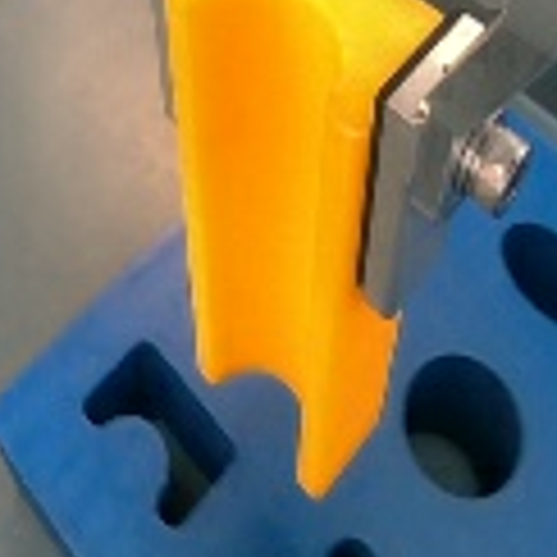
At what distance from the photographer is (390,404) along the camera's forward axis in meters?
0.253

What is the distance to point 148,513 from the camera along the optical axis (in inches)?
9.11

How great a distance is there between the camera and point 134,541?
0.745 feet

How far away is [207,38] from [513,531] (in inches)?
6.57

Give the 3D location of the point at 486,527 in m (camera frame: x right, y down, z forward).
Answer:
(0.069, 0.062, 0.236)

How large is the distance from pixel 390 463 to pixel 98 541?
0.099 metres

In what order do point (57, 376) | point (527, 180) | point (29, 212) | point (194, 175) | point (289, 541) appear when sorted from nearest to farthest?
point (194, 175)
point (289, 541)
point (57, 376)
point (527, 180)
point (29, 212)

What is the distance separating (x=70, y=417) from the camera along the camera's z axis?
9.62 inches

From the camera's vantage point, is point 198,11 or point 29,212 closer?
point 198,11

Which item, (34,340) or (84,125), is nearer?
(34,340)

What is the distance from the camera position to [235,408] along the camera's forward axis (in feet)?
0.818

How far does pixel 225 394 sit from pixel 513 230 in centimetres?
13.0

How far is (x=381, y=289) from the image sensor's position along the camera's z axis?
0.128m

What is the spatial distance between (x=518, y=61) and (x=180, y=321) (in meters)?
0.177

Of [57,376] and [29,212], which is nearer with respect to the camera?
[57,376]

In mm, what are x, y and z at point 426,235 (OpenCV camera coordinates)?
(26, -6, 125)

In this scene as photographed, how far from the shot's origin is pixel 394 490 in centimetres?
23.9

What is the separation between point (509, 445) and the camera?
10.33 inches

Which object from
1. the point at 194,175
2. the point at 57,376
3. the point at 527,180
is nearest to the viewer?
the point at 194,175

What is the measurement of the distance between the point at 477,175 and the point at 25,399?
18.6cm

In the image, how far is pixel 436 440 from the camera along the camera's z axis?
299 millimetres

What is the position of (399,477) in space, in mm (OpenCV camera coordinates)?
(41, 51, 242)

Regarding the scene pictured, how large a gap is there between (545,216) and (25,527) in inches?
9.05
